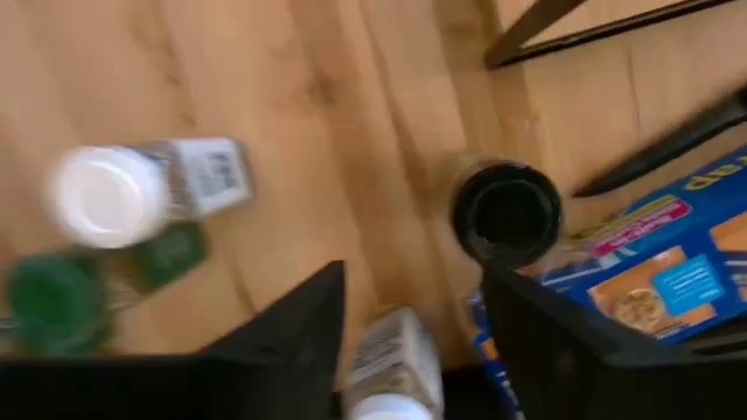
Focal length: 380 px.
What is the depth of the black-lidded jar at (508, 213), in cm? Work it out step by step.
True size ≈ 4.3 cm
Endpoints: (450, 206), (561, 221)
Size in the image = √((561 − 450)² + (221 − 206)²) = 112 px
Depth = focal length × true size / size in the image = 380 × 4.3 / 112 = 14.6 cm
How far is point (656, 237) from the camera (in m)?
0.200
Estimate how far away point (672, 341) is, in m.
0.204
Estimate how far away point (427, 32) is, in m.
0.235
